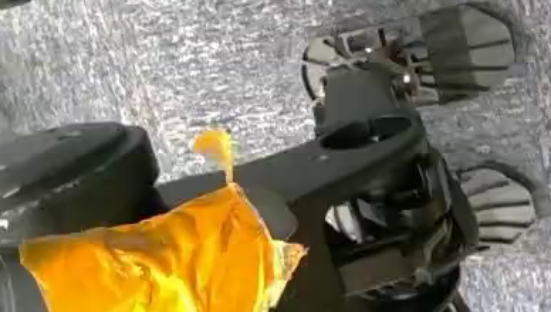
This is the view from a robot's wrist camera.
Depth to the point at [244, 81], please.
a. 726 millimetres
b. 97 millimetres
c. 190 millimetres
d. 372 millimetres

a.

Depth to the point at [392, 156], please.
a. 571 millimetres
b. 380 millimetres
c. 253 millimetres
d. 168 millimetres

c.

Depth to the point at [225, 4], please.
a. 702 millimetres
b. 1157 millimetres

a.

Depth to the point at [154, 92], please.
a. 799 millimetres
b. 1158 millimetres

a.

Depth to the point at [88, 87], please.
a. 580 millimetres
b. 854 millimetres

b.

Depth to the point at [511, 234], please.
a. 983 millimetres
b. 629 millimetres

b.

